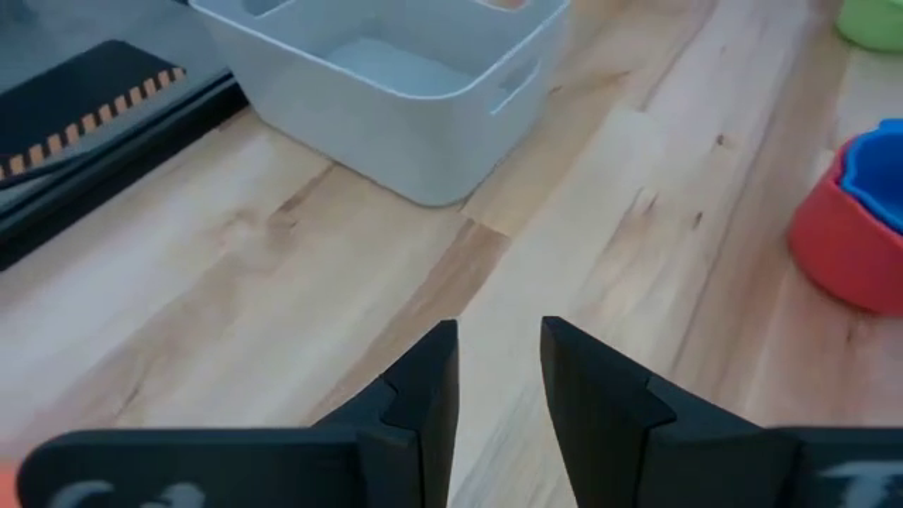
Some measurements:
Suppose the picture is rotated 270 degrees counterclockwise. Is the red cup seen at (x=844, y=246) then in the top or bottom half?
bottom
Which way should the camera turn, right or left, for the red cup seen at (x=844, y=246) to still be visible after whatever is at the centre of the current view has left the frame?
right
